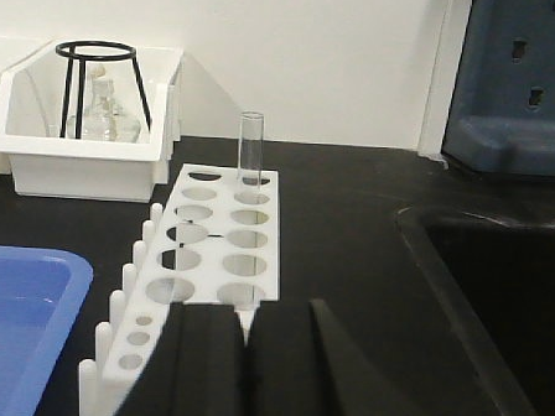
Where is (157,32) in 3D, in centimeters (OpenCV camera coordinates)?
(-14.6, -21.4, 73.2)

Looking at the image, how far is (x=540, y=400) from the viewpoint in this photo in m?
0.71

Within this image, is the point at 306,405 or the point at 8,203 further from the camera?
the point at 8,203

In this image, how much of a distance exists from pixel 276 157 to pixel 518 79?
1.008 feet

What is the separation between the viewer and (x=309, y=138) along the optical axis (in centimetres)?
80.3

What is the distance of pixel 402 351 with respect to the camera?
1.400ft

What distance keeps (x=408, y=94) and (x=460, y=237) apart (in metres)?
0.24

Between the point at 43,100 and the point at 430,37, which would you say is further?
the point at 430,37

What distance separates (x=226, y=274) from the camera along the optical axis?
309mm

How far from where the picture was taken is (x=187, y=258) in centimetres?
32.0

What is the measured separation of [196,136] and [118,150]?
24.8cm

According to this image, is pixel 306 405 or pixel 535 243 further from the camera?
pixel 535 243

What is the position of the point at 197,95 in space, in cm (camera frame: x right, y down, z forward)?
(-10.2, -14.3, 77.0)

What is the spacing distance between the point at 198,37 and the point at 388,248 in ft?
1.19

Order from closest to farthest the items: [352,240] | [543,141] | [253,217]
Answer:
[253,217], [352,240], [543,141]

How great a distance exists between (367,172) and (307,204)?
0.421 ft

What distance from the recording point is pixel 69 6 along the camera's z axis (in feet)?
2.34

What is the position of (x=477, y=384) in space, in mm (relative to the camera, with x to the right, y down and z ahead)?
(126, 112, 403)

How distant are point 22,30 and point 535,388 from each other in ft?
2.37

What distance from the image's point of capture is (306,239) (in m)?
0.56

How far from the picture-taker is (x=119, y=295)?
1.075 feet

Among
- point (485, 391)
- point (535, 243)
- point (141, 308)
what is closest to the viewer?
point (141, 308)

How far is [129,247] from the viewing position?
51.5cm
